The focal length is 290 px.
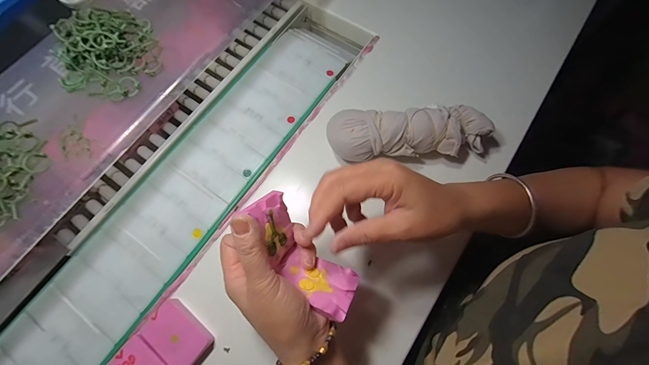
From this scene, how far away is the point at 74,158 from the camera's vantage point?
11.26 inches

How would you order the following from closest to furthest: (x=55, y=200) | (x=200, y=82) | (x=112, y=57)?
(x=55, y=200) < (x=112, y=57) < (x=200, y=82)

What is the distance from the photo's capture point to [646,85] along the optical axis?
0.97 meters

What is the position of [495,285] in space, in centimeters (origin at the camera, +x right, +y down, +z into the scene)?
(15.7, 9.5, 26.5)

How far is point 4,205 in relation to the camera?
0.27 m

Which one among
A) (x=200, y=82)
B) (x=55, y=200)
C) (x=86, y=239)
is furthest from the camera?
(x=200, y=82)

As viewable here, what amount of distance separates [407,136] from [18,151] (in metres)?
0.40

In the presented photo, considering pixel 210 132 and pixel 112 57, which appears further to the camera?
pixel 210 132

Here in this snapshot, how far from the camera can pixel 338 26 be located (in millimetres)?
477

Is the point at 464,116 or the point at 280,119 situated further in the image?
the point at 280,119

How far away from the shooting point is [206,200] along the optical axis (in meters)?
0.36

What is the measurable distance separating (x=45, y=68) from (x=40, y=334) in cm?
29.7

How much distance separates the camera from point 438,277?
0.33m

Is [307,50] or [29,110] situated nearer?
[29,110]

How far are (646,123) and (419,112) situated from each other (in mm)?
1293

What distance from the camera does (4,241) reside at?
0.26m

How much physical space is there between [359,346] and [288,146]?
258 millimetres

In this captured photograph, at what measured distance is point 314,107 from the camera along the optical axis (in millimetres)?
412

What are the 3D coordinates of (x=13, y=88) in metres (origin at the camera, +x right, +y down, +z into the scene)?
(-0.338, -0.102, 0.311)

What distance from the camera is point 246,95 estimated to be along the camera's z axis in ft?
1.35

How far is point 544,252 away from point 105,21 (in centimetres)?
48.8

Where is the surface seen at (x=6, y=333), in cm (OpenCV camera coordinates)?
(-36.1, 17.2, 32.6)

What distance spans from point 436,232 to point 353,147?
0.15 metres
